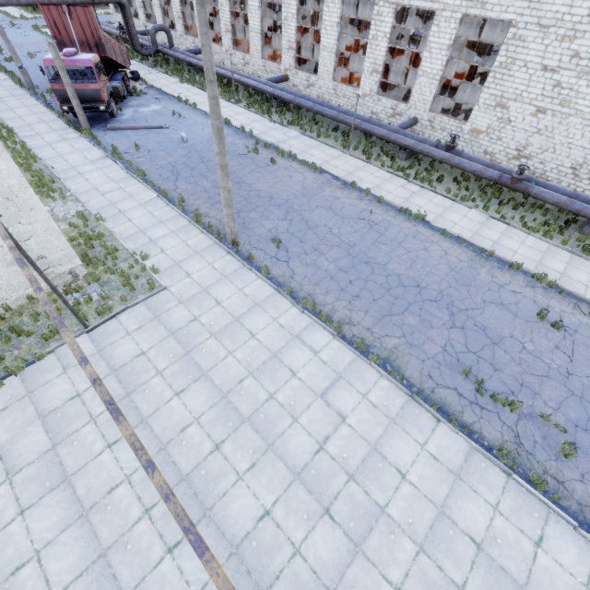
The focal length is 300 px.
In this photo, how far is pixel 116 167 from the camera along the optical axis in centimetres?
1736

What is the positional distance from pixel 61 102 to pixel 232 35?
19450 mm

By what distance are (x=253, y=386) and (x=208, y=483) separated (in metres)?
2.69

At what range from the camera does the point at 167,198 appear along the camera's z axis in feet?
50.9

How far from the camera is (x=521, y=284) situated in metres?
12.6

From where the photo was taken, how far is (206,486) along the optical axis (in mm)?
7355

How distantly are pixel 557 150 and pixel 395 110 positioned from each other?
35.8 ft

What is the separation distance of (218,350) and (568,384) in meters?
11.5

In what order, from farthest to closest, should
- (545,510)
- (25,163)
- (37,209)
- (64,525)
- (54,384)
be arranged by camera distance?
(25,163), (37,209), (54,384), (545,510), (64,525)

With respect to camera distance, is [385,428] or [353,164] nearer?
[385,428]

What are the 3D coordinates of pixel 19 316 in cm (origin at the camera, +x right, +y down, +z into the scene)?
(-958, 75, 1027)

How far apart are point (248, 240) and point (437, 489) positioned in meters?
11.3

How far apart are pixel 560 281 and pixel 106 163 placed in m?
24.4

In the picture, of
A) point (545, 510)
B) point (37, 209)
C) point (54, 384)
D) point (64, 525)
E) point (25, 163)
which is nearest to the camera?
point (64, 525)

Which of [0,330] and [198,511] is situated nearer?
[198,511]

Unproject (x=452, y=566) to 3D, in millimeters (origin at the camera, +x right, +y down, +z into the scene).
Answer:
(3522, 6083, 6609)

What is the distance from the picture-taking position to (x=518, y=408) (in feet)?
28.5

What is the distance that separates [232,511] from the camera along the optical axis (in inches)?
278

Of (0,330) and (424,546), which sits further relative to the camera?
(0,330)

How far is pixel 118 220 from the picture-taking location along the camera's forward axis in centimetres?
1409

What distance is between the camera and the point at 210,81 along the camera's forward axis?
8758mm

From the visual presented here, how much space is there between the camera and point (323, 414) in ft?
28.2

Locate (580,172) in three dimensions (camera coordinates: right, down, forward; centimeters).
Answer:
(1674, -717, 1731)
